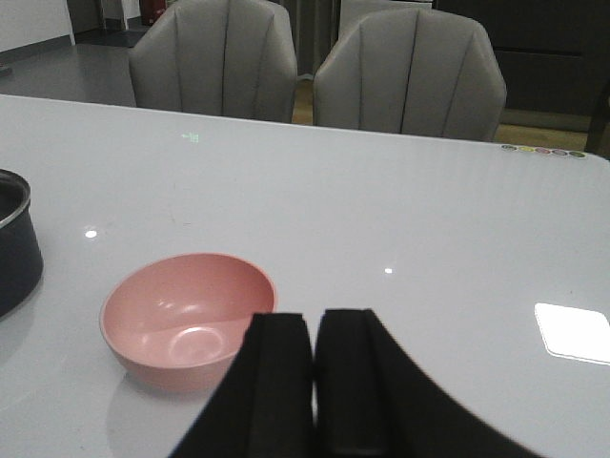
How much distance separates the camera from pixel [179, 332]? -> approximately 0.411 m
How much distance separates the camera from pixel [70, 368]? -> approximately 0.384 m
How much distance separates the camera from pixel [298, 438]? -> approximately 0.073 m
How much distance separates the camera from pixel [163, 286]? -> approximately 0.416 m
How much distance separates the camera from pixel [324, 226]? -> approximately 0.586 m
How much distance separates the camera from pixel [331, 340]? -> approximately 0.100 m
